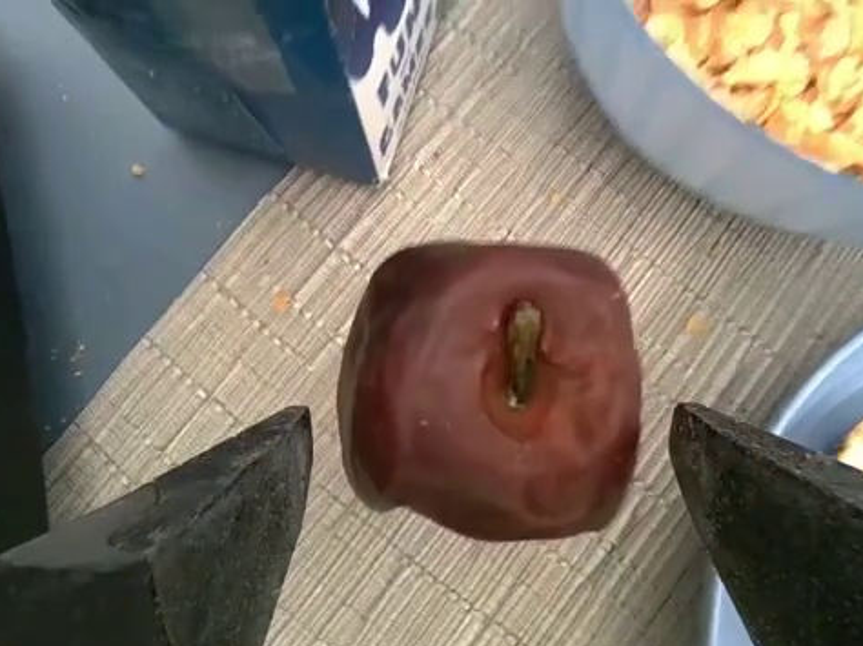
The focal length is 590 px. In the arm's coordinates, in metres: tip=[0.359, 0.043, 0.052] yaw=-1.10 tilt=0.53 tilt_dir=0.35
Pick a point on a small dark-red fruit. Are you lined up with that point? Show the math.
Small dark-red fruit: at (488, 393)
Going straight down, the gripper lands at: (501, 436)
Gap right in the image ≈ -0.003 m
Gap up in the image ≈ 0.008 m
Image right, in the arm's axes = (cos(yaw), sin(yaw)) = (cos(-1.10), sin(-1.10)) = (0.454, -0.891)
Image up, in the arm's axes = (-sin(yaw), cos(yaw)) = (0.891, 0.454)
Move = gap right × image right + gap up × image up = -0.003 × (0.454, -0.891) + 0.008 × (0.891, 0.454) = (0.006, 0.006) m
Target = tip + move = (0.359, 0.043) + (0.006, 0.006) = (0.365, 0.049) m
Distance to move = √(0.006² + 0.006²) = 0.008 m
Lined up (within 0.02 m)? 0.008 < 0.02, so yes
